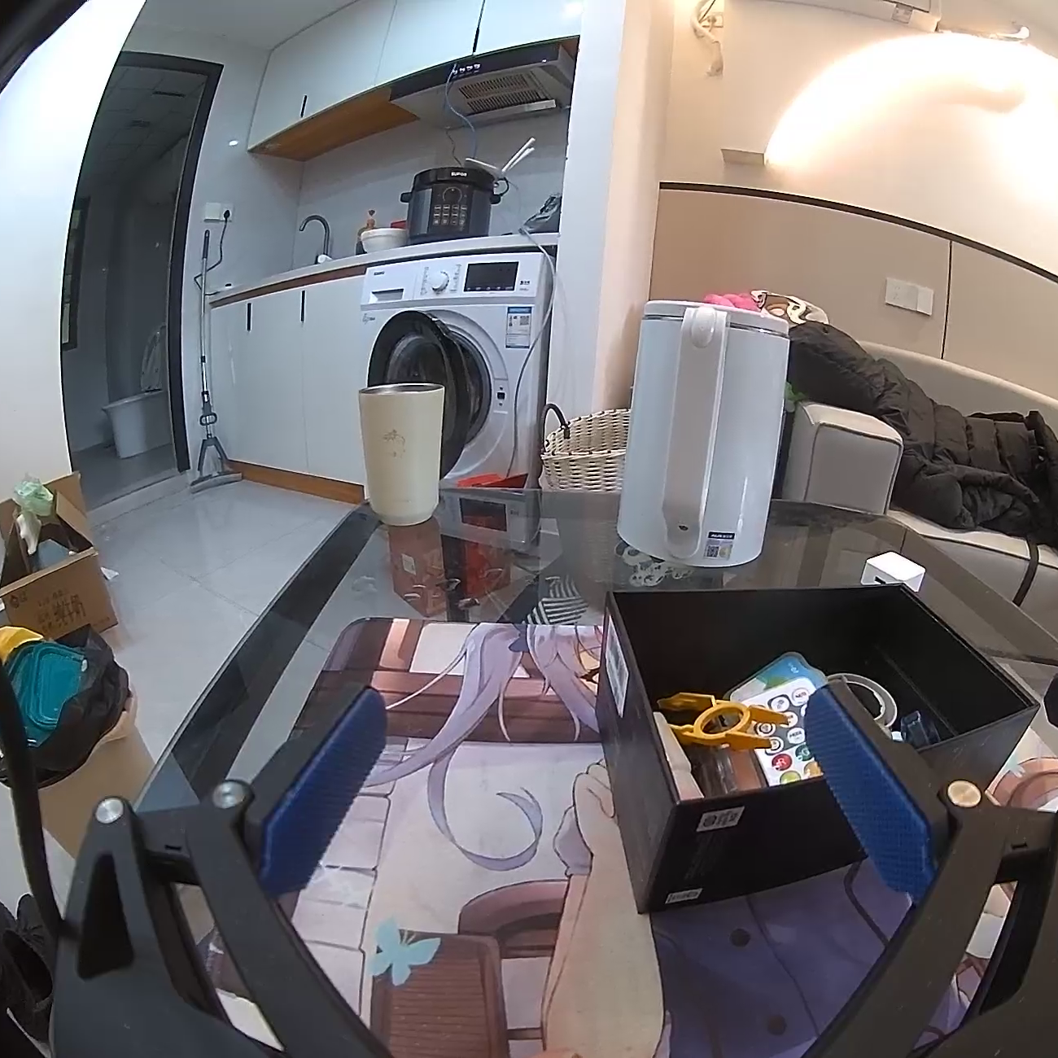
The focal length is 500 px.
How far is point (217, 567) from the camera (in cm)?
119.1
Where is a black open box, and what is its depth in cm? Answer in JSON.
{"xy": [729, 847], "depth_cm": 12.9}
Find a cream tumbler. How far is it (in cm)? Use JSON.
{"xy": [400, 452], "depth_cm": 42.6}
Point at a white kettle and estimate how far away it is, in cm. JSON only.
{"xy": [706, 432], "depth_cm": 33.7}
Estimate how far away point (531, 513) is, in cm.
51.4
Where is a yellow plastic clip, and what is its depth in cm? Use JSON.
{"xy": [722, 720], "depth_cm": 21.9}
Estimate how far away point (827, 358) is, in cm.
100.6
